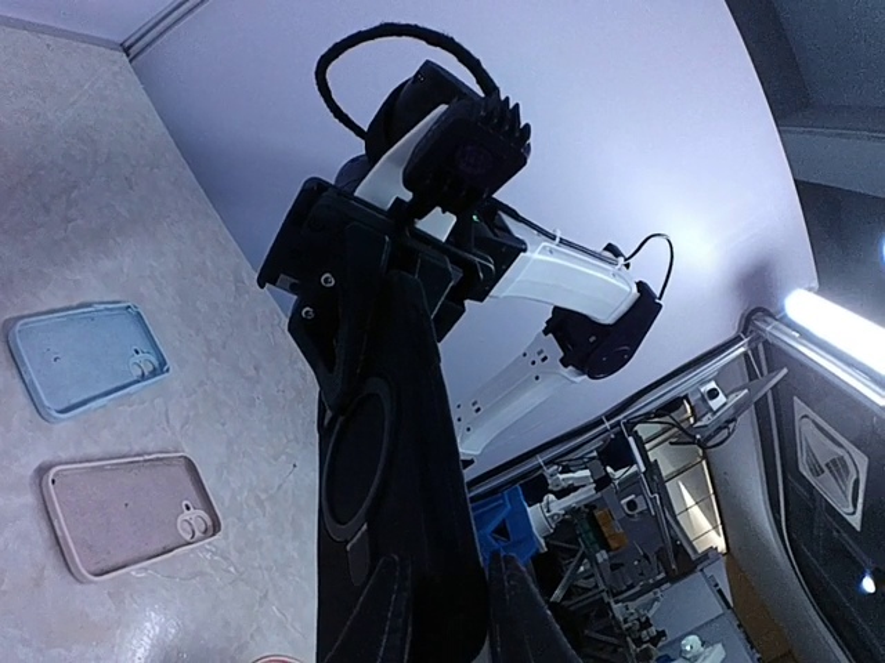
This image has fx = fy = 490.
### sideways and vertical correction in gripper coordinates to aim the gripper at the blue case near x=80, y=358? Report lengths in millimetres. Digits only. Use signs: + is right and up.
(-272, -60)

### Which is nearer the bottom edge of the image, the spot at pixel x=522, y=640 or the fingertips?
the spot at pixel x=522, y=640

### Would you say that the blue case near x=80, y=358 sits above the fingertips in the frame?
yes

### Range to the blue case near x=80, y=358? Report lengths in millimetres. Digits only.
295

